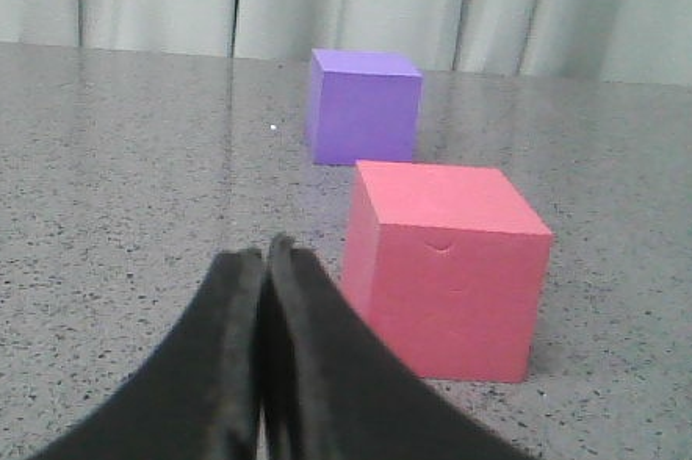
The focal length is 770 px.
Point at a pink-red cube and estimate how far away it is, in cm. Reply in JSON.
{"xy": [446, 247], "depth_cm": 26.0}
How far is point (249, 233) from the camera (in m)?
0.38
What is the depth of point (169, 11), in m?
0.72
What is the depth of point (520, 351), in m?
0.27
